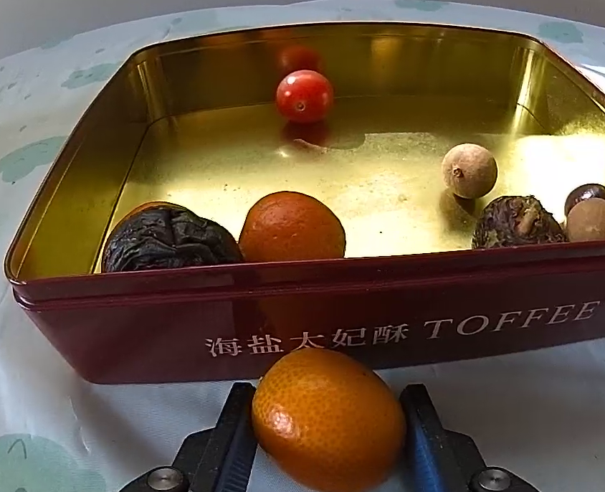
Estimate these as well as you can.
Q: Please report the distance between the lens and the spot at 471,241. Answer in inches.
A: About 6.7 inches from the camera.
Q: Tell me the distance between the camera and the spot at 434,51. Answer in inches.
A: About 9.1 inches.
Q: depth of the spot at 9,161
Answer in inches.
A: Around 9.7 inches.
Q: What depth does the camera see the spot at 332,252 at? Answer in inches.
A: It's 5.1 inches away.
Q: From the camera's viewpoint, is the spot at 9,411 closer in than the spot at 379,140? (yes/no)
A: yes
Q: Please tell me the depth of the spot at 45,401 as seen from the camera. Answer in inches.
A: Depth: 5.0 inches.
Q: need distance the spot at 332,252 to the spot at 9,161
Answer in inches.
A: roughly 9.7 inches
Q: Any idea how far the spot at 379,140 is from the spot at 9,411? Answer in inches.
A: Best guess: 8.2 inches.
